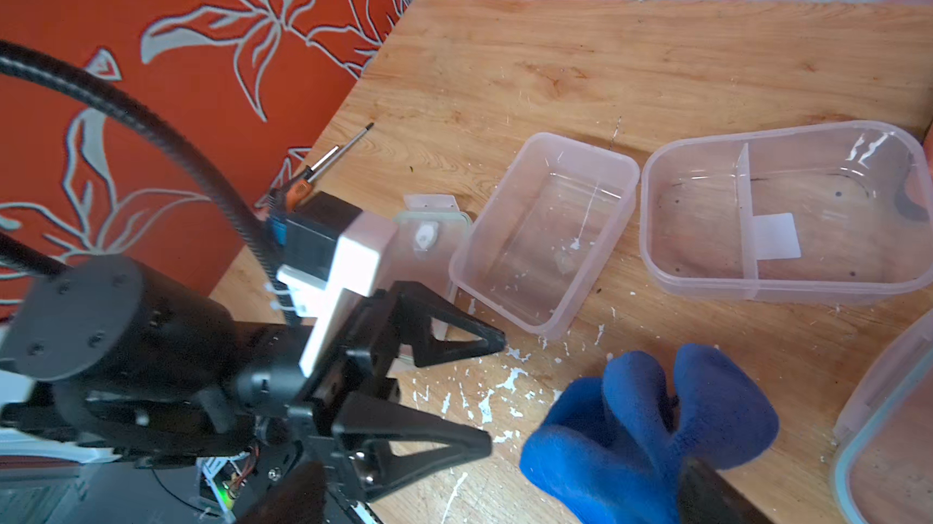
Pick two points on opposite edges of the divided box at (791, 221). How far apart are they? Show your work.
Physical size: about 14.9 cm
Edge pixels: (782, 129), (800, 302)
Size in pixels = sqrt((800 - 782)^2 + (302 - 129)^2) = 174 px
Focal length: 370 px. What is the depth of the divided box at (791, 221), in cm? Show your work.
Depth = focal length * physical size / size in pixels = 370 * 14.9 / 174 = 31.7 cm
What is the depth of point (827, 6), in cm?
41.4
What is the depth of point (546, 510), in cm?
33.3
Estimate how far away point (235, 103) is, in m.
0.623
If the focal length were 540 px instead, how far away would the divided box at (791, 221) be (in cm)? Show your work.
Depth = focal length * physical size / size in pixels = 540 * 14.9 / 174 = 46.2 cm
